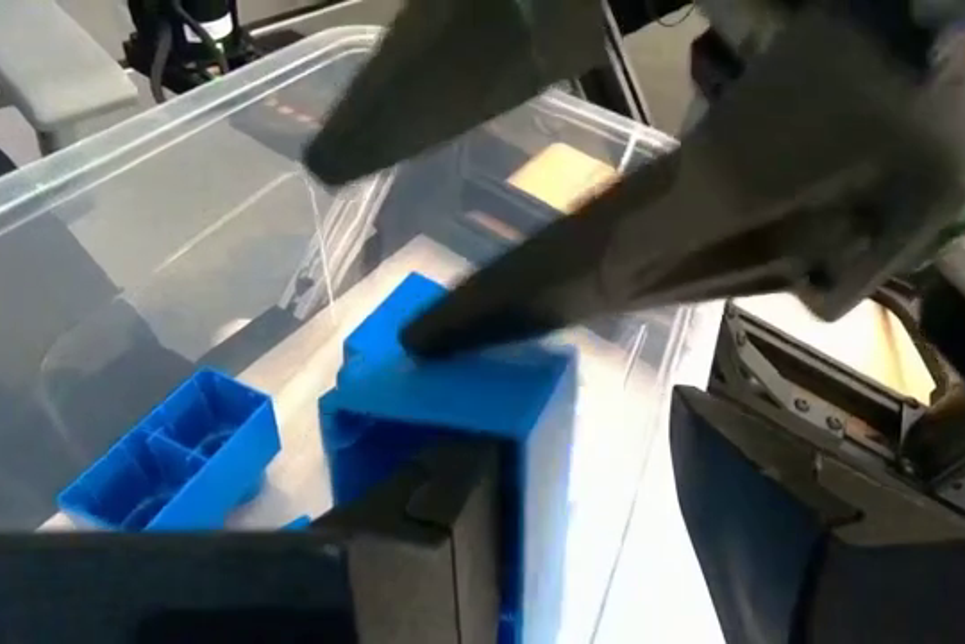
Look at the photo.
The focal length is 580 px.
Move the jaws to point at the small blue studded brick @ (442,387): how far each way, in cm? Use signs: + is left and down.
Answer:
[+2.5, -1.5]
